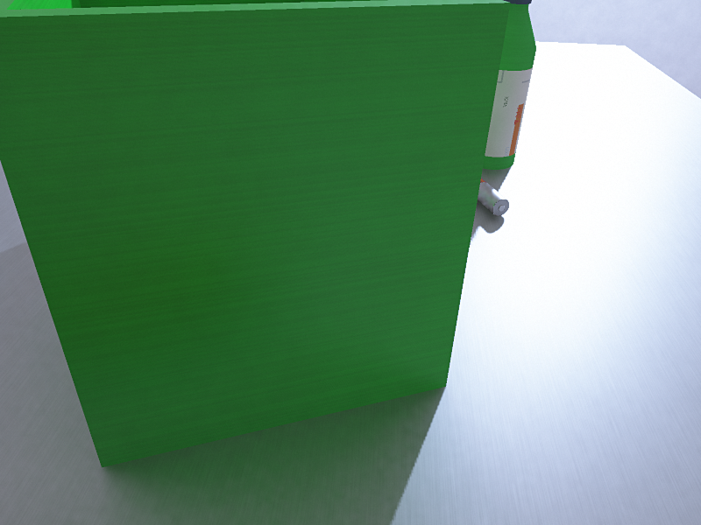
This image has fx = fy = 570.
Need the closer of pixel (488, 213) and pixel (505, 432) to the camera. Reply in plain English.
The closer one is pixel (505, 432).
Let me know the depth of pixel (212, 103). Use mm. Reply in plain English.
The depth is 218 millimetres.
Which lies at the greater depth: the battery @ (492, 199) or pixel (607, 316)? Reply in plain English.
The battery @ (492, 199) is the farther one.
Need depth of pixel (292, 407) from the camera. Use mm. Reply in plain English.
Its depth is about 321 millimetres.
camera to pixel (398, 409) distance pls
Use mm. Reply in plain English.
Approximately 339 millimetres.
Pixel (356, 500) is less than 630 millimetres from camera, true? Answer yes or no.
yes
